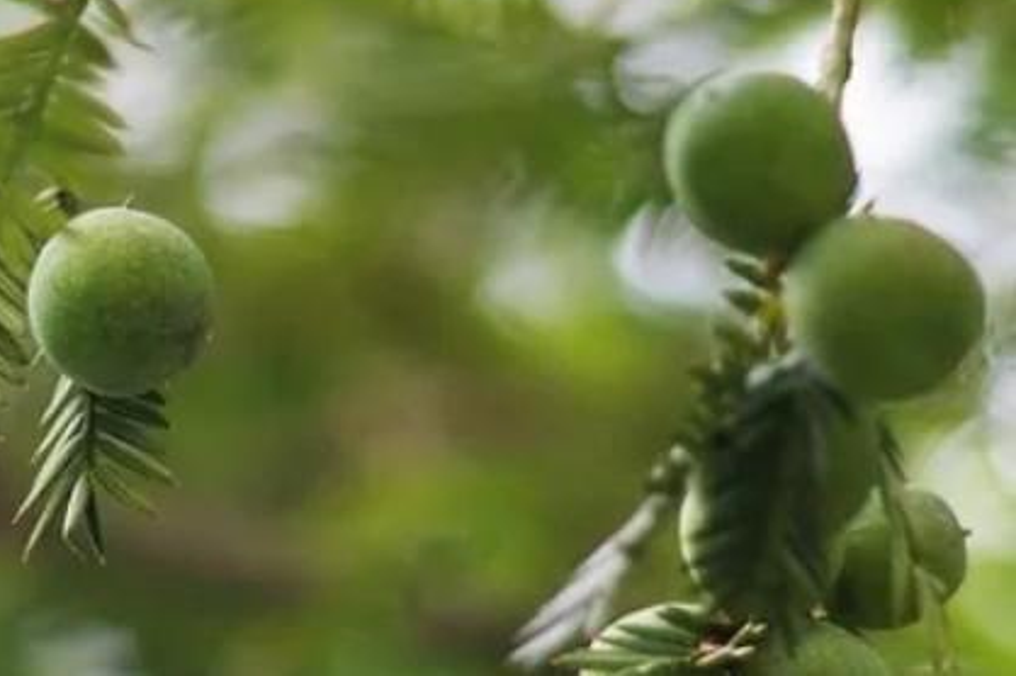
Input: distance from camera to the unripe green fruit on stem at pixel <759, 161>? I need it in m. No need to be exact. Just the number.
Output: 0.52
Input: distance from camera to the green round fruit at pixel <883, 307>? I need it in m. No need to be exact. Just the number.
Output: 0.50
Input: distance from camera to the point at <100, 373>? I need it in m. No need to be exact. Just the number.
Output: 0.59
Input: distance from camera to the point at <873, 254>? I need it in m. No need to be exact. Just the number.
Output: 0.51
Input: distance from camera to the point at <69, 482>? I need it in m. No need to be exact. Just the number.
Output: 0.62
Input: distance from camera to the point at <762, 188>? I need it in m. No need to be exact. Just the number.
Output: 0.52
